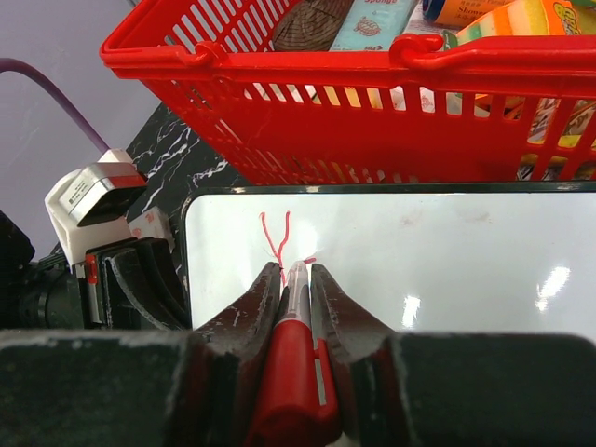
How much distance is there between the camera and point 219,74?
264 millimetres

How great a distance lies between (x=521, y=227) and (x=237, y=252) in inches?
6.52

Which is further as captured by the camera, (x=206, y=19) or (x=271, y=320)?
(x=206, y=19)

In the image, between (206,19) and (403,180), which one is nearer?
(403,180)

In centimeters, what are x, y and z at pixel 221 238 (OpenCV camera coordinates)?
(-5.5, 0.8, 24.8)

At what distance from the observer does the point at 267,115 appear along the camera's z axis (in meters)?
0.311

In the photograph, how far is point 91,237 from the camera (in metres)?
0.260

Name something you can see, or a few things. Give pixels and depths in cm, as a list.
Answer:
- red marker (293, 363): 7.6 cm

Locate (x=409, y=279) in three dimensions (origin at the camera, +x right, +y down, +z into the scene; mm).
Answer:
(59, 29, 199)

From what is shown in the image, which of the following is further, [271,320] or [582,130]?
[582,130]

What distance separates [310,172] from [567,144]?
228mm

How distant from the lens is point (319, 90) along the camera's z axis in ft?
0.825

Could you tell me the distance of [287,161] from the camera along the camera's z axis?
38.5 cm

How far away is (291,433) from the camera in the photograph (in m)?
0.062

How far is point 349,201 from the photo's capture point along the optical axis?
0.209 metres

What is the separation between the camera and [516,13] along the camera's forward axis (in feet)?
1.017

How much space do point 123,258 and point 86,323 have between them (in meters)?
0.052

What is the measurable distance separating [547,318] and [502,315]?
0.062 ft
